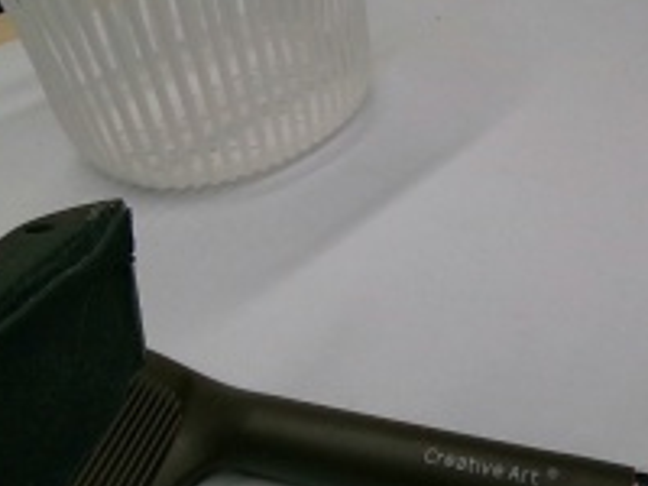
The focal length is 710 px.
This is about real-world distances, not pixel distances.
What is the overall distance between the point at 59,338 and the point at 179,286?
155 millimetres

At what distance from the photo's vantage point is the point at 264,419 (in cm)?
17.3

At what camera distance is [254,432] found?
0.172 metres

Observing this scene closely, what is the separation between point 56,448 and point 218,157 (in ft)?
0.620

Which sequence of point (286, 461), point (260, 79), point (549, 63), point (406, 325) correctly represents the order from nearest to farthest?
1. point (286, 461)
2. point (406, 325)
3. point (260, 79)
4. point (549, 63)

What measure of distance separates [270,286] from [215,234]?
35mm

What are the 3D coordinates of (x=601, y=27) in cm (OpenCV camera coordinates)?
(14.0, -10.9, 33.7)

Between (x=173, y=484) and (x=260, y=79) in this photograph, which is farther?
(x=260, y=79)

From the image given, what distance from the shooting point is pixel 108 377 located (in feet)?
0.280

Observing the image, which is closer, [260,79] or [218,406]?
[218,406]

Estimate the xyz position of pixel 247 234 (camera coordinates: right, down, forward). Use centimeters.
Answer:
(-2.5, -0.3, 24.7)

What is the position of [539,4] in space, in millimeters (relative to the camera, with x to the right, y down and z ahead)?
(117, -129, 365)

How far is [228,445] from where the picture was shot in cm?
17.2

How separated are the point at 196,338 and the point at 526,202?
0.119 meters

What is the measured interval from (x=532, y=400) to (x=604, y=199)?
0.092 metres

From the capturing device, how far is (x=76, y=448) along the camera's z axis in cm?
8.0

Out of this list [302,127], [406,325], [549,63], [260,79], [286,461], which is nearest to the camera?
[286,461]

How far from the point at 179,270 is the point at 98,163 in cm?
6.6

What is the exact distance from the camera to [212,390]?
0.184 metres

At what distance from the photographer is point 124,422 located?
0.184 m

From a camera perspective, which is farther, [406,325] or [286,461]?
[406,325]

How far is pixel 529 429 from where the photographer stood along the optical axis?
0.174m

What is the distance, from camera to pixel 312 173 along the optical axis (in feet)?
0.885
